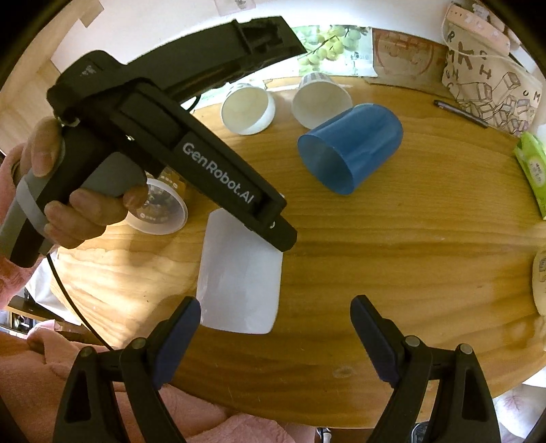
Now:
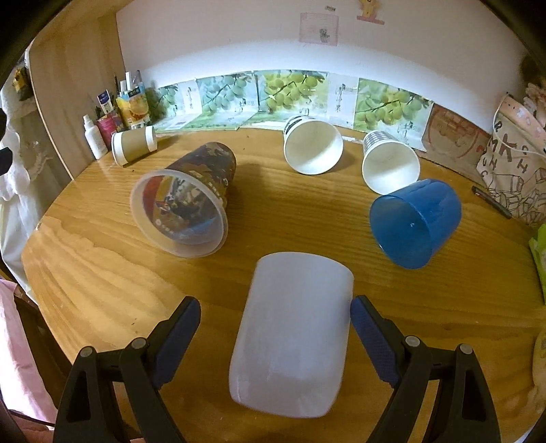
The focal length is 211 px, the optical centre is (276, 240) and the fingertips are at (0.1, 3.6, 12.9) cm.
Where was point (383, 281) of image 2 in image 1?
[324, 211]
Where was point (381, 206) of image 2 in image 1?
[304, 147]
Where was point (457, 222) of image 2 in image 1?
[398, 142]
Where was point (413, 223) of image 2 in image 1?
[332, 154]
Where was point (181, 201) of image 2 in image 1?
[156, 193]
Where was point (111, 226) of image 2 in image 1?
[112, 231]
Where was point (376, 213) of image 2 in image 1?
[303, 153]
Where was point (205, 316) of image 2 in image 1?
[189, 272]
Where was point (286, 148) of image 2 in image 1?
[224, 119]
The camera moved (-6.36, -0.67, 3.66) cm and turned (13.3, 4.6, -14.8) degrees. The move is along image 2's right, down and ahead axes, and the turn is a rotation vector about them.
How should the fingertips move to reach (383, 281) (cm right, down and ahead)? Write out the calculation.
In image 1: (324, 211)
Lens distortion: too large to triangulate
Estimated depth ≈ 16.5 cm
Right of the camera ≈ 9.4 cm
Down from the camera ≈ 3.6 cm
Offset = (right, down, depth) − fingertips = (9.4, 3.6, 16.5) − (0.1, 3.6, 12.9) = (9.3, 0.0, 3.6) cm
Is that point where the fingertips would close? no
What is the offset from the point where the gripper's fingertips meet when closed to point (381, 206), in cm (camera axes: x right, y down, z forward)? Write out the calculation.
In image 1: (304, 147)
Lens distortion: too large to triangulate
Estimated depth ≈ 16.7 cm
Right of the camera ≈ 9.2 cm
Down from the camera ≈ -3.0 cm
Offset = (right, down, depth) − fingertips = (9.2, -3.0, 16.7) − (0.1, 3.6, 12.9) = (9.1, -6.6, 3.8) cm
Is that point where the fingertips would close? no
